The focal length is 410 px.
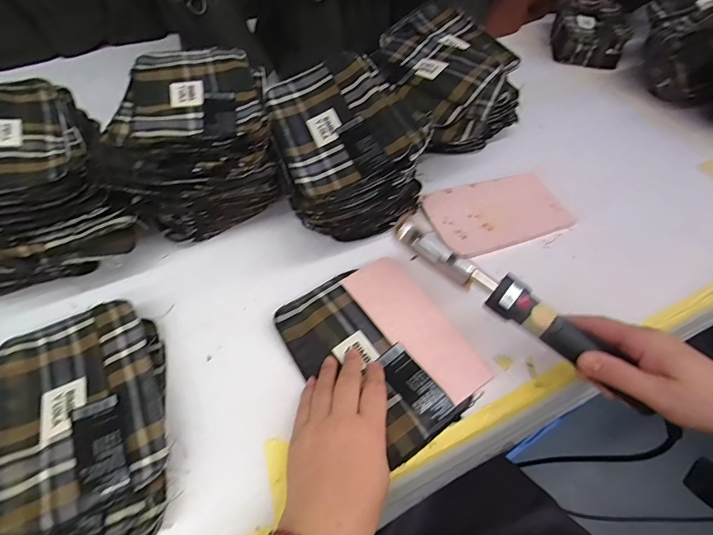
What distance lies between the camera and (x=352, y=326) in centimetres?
42.2

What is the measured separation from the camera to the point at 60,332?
40.7cm

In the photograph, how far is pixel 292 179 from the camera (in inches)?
17.19

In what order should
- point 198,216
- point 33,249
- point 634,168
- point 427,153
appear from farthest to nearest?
1. point 634,168
2. point 427,153
3. point 198,216
4. point 33,249

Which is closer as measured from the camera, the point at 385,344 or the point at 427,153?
the point at 385,344

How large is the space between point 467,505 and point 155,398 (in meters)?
0.448

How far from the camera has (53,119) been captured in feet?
1.542

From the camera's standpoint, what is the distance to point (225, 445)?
1.200 ft

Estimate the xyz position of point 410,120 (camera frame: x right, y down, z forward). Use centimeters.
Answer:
(5.9, -16.0, 44.0)

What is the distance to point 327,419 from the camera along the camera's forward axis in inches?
12.90

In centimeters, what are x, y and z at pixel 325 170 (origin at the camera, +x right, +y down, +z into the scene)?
(-3.3, -10.5, 43.8)

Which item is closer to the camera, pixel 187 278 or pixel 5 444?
pixel 5 444

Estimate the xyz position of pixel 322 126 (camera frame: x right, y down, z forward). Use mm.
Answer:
(-39, -163, 471)

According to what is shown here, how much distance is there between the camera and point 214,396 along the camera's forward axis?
393mm

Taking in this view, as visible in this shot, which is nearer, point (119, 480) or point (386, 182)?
point (119, 480)

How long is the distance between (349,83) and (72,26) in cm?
65.8

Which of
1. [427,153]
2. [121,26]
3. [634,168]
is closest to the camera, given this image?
[427,153]

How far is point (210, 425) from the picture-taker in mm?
377

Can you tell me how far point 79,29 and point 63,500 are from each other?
2.816 ft

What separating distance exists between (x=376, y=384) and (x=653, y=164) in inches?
24.97

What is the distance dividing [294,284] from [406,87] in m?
0.325

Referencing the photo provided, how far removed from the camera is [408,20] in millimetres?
651

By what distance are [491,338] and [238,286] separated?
285 mm
